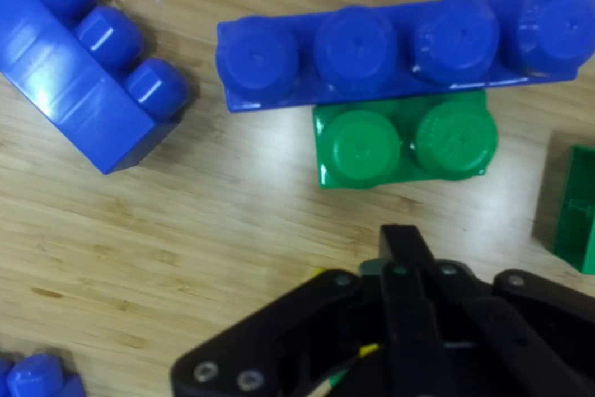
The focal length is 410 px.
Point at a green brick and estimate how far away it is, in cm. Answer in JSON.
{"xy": [421, 138], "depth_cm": 12.9}
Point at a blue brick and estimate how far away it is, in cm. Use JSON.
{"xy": [357, 54], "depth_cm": 12.3}
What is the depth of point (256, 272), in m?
0.245
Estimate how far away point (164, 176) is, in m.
0.232
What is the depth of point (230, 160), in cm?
23.0
